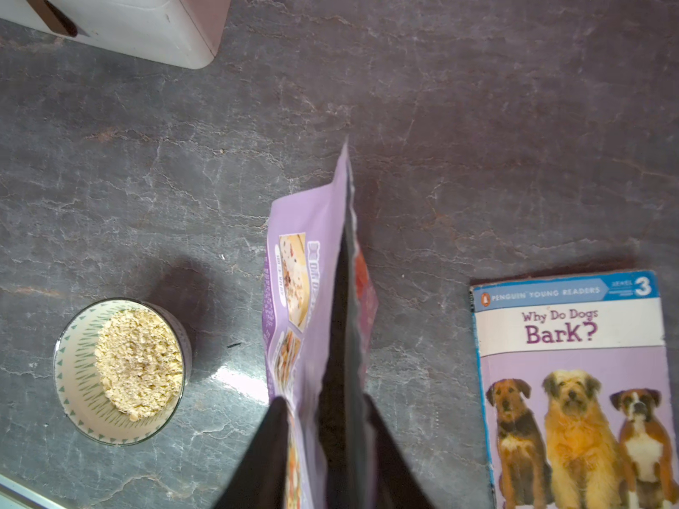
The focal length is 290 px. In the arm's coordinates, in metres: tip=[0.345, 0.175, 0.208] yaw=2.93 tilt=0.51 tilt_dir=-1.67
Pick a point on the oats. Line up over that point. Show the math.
Oats: at (138, 362)
Where the gripper would land: (318, 412)
Offset right in the picture ≈ -0.168 m
Offset up in the picture ≈ -0.037 m (measured parallel to the ground, though from here the point appears above the landing spot)
Picture right, in the arm's axes = (cos(yaw), sin(yaw)) = (cos(2.93), sin(2.93)) = (-0.978, 0.210)
Picture up, in the arm's axes = (-sin(yaw), cos(yaw)) = (-0.210, -0.978)
Move = offset right × picture right + offset up × picture up = -0.168 × (-0.978, 0.210) + (-0.037) × (-0.210, -0.978) = (0.172, 0.001) m
Target = tip + move = (0.345, 0.175) + (0.172, 0.001) = (0.517, 0.176) m
Distance to move = √(0.172² + 0.001²) = 0.172 m
Already lined up (within 0.02 m)? 0.172 ≥ 0.02, so no
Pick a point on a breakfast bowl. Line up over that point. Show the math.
Breakfast bowl: at (76, 375)
Where the gripper would land: (318, 412)
Offset right in the picture ≈ -0.227 m
Offset up in the picture ≈ -0.050 m (measured parallel to the ground, though from here the point appears above the landing spot)
Picture right, in the arm's axes = (cos(yaw), sin(yaw)) = (cos(2.93), sin(2.93)) = (-0.978, 0.210)
Picture up, in the arm's axes = (-sin(yaw), cos(yaw)) = (-0.210, -0.978)
Move = offset right × picture right + offset up × picture up = -0.227 × (-0.978, 0.210) + (-0.050) × (-0.210, -0.978) = (0.233, 0.001) m
Target = tip + move = (0.345, 0.175) + (0.233, 0.001) = (0.578, 0.176) m
Distance to move = √(0.233² + 0.001²) = 0.233 m
Already lined up (within 0.02 m)? 0.233 ≥ 0.02, so no
